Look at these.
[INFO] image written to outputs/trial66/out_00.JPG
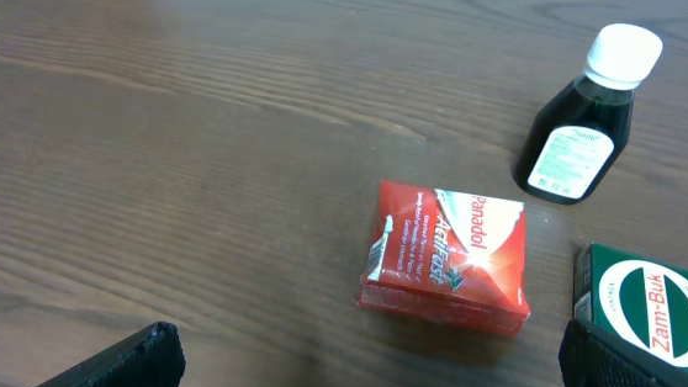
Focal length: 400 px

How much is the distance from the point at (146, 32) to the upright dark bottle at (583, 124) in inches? The straight-line distance between the point at (146, 32) and the upright dark bottle at (583, 124) is 16.1 inches.
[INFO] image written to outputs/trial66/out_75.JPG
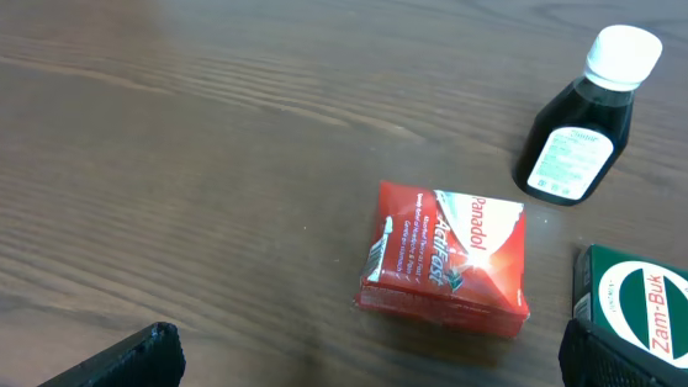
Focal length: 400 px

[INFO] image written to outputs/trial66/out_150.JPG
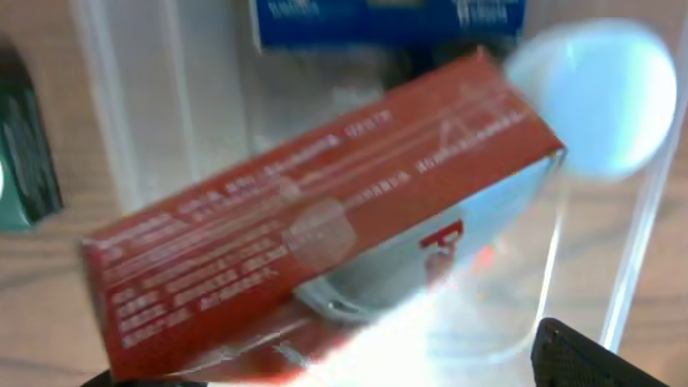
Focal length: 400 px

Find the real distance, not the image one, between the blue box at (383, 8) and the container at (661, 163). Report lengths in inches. The actual distance between the blue box at (383, 8) and the container at (661, 163) is close to 6.6 inches.
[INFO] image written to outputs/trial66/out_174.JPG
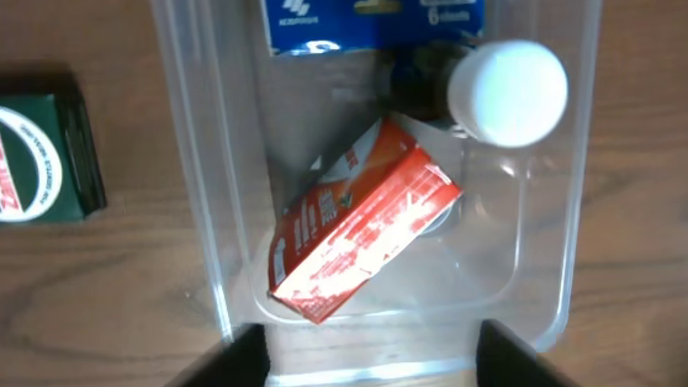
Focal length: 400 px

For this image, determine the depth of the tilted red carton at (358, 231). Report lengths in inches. The distance between the camera and the tilted red carton at (358, 231) comes out to 6.1 inches.
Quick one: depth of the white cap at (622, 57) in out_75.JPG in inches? From where the picture was taken, the white cap at (622, 57) in out_75.JPG is about 7.5 inches away.
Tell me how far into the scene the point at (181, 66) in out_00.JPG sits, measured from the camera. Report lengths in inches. The range from the camera to the point at (181, 66) in out_00.JPG is 14.8 inches.
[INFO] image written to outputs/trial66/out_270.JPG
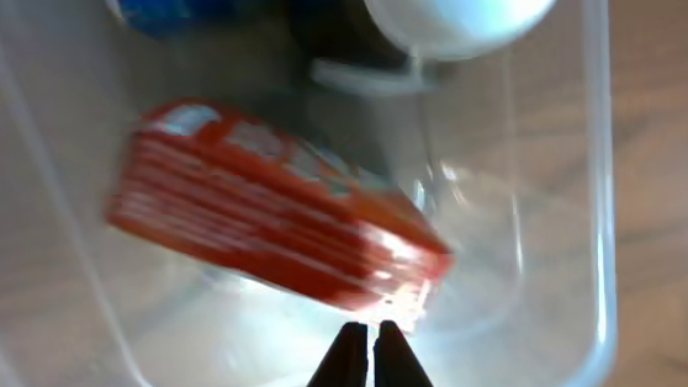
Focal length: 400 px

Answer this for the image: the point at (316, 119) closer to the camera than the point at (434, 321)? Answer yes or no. Yes.
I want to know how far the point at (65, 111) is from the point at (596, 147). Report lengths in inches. The distance separating the point at (65, 111) and the point at (596, 147) is roughly 9.2 inches.
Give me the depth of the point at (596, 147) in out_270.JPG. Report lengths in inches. The point at (596, 147) in out_270.JPG appears at a camera distance of 7.5 inches.
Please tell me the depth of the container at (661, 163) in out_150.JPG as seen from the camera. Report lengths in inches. Looking through the camera, the container at (661, 163) in out_150.JPG is about 7.8 inches away.
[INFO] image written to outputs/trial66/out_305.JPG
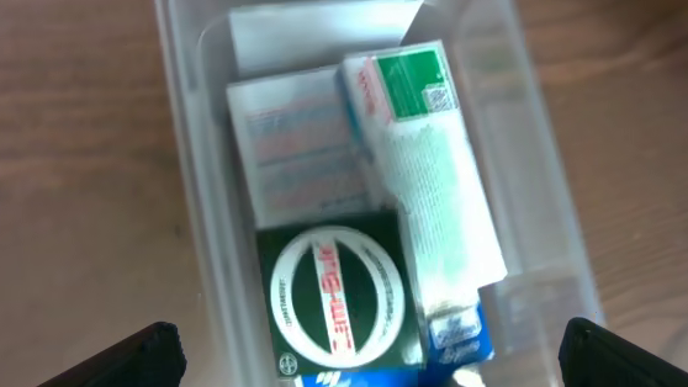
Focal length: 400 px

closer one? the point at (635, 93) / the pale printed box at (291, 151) The point at (635, 93) and the pale printed box at (291, 151) differ in depth, and the closer of them is the pale printed box at (291, 151).
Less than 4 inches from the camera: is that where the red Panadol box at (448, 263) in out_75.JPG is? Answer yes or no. No.
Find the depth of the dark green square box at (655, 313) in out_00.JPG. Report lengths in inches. The dark green square box at (655, 313) in out_00.JPG appears at a camera distance of 7.4 inches.
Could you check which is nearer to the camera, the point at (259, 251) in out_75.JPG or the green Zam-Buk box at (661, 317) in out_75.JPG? Comparing the point at (259, 251) in out_75.JPG and the green Zam-Buk box at (661, 317) in out_75.JPG, the smaller distance from the camera belongs to the green Zam-Buk box at (661, 317) in out_75.JPG.
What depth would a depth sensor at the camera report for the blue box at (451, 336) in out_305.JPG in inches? By my estimate, the blue box at (451, 336) in out_305.JPG is 7.4 inches from the camera.
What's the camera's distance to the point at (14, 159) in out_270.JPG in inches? The point at (14, 159) in out_270.JPG appears at a camera distance of 6.3 inches.
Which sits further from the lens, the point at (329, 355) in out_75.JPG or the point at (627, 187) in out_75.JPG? Depth comparison of the point at (627, 187) in out_75.JPG and the point at (329, 355) in out_75.JPG: the farther is the point at (627, 187) in out_75.JPG.
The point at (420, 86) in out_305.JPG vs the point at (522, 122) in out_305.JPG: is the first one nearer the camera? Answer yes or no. Yes.
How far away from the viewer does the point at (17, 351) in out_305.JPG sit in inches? The distance between the camera and the point at (17, 351) in out_305.JPG comes out to 7.7 inches.
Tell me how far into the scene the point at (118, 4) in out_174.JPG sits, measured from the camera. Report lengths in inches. The estimated depth of the point at (118, 4) in out_174.JPG from the camera is 7.9 inches.
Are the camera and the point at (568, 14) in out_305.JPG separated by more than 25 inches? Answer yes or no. No.
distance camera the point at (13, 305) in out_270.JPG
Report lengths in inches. The camera is separated from the point at (13, 305) in out_270.JPG by 6.8 inches.
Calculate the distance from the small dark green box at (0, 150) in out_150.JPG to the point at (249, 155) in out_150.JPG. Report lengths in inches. The Euclidean distance from the small dark green box at (0, 150) in out_150.JPG to the point at (249, 155) in out_150.JPG measures 3.7 inches.
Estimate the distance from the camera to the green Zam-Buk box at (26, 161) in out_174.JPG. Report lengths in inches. From the lens, the green Zam-Buk box at (26, 161) in out_174.JPG is about 7.6 inches away.
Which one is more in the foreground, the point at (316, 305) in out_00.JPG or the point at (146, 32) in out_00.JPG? Out of the point at (316, 305) in out_00.JPG and the point at (146, 32) in out_00.JPG, closest to the camera is the point at (316, 305) in out_00.JPG.
